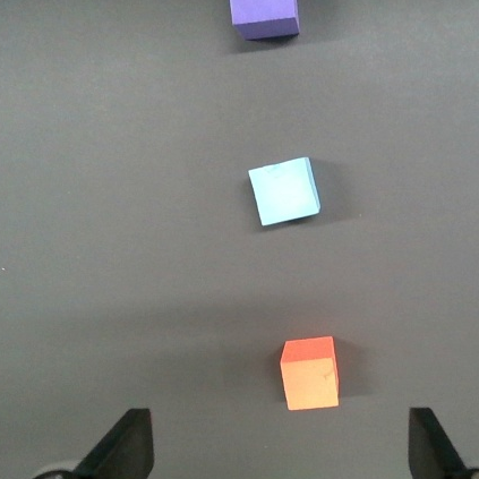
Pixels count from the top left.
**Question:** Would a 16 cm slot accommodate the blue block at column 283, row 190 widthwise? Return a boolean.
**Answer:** True

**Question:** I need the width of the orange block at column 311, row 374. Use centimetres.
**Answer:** About 6.6 cm

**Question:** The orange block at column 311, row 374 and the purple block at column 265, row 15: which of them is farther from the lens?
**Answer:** The orange block

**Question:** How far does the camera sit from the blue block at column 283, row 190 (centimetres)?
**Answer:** About 44.7 cm

